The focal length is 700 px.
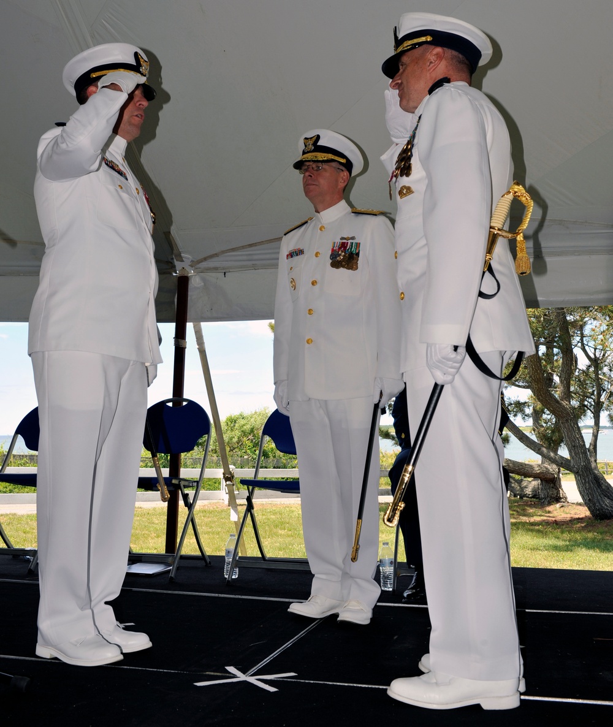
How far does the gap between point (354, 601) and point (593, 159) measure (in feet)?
9.35

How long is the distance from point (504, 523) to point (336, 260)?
1.46m

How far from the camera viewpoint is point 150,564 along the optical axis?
414 cm

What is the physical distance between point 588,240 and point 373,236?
1.91 metres

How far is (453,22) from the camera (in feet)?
5.98

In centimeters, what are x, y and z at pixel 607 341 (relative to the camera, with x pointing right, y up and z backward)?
(429, 31, -994)

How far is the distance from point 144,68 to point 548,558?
8.64 m

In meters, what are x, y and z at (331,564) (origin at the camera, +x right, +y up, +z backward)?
(0.10, -0.80, -2.76)

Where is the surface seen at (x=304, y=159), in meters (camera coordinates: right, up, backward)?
(-0.01, 0.89, -3.05)

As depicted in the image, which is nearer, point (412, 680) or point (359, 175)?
point (412, 680)

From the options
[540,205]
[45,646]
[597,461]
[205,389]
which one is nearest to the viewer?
[45,646]

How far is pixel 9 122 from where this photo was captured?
4.20 metres

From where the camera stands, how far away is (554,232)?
13.6 ft

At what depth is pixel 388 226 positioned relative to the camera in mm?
2898

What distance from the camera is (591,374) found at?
10062 millimetres

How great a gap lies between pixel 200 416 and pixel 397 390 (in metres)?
1.87

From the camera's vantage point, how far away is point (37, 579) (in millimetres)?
3660

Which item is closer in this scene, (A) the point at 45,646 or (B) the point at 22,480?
(A) the point at 45,646

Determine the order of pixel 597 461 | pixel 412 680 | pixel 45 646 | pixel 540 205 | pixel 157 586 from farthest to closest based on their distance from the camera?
pixel 597 461 > pixel 540 205 > pixel 157 586 > pixel 45 646 > pixel 412 680

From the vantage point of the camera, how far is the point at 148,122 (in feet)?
13.9

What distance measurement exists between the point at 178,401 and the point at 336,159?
2.07 meters

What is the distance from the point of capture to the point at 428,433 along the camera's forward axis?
172 cm

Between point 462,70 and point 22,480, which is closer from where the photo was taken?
point 462,70
